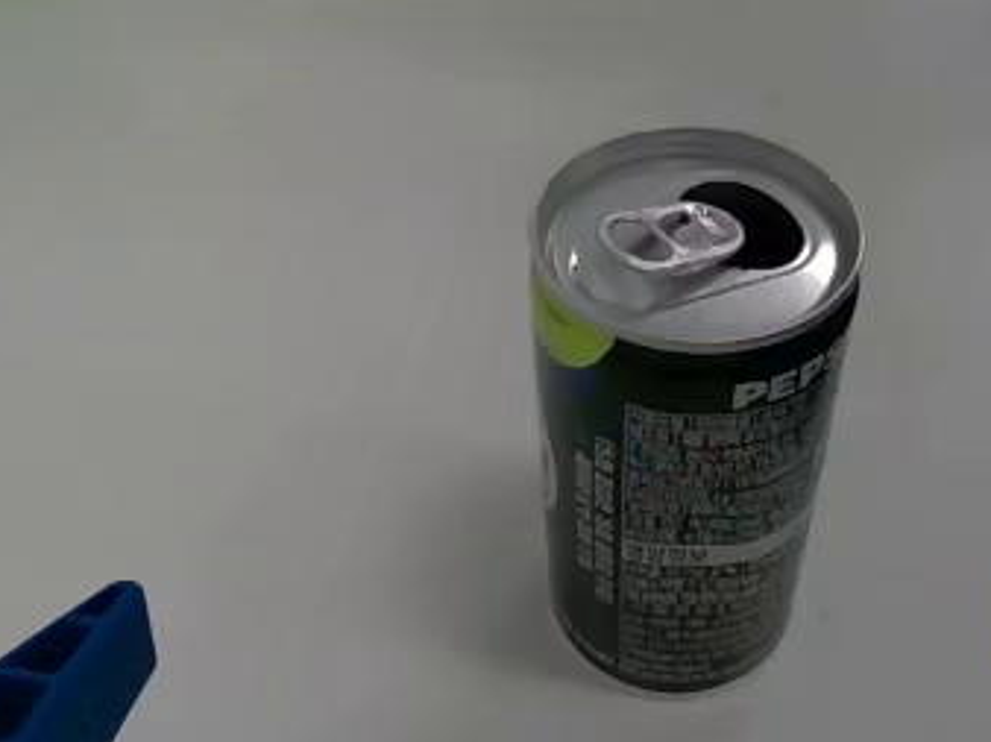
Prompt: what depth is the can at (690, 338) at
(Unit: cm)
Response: 16.5

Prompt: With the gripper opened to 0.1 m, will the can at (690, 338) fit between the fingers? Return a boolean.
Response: true

